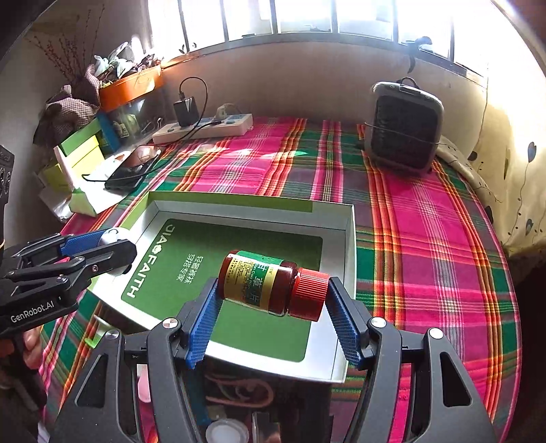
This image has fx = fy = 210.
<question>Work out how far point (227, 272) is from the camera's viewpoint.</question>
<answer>roughly 10.5cm</answer>
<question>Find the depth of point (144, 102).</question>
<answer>roughly 46.5cm</answer>
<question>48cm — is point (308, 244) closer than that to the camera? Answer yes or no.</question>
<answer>yes</answer>
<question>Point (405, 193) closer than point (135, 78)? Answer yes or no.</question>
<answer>yes</answer>
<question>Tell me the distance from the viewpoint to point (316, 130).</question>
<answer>roughly 38.7cm</answer>
